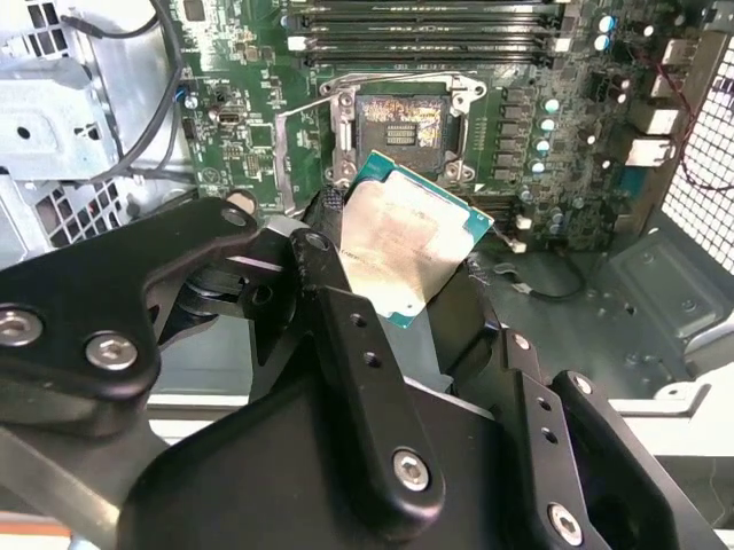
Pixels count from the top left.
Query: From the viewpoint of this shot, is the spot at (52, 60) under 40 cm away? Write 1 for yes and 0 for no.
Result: 1
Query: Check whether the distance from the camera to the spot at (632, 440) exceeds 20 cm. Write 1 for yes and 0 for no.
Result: 0
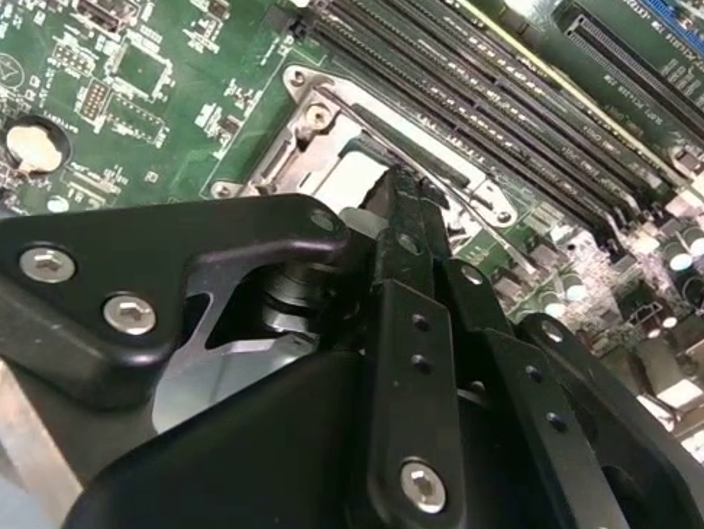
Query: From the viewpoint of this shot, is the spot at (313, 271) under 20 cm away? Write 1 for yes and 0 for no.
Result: 1
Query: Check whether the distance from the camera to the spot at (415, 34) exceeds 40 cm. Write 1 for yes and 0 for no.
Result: 0
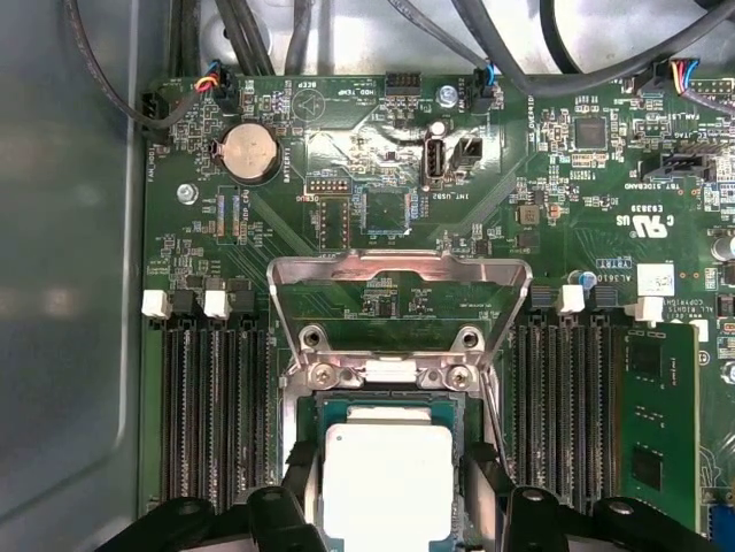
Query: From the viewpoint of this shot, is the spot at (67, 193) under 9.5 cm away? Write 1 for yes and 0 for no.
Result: 0
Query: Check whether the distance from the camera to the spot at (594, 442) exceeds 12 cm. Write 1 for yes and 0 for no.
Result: 1
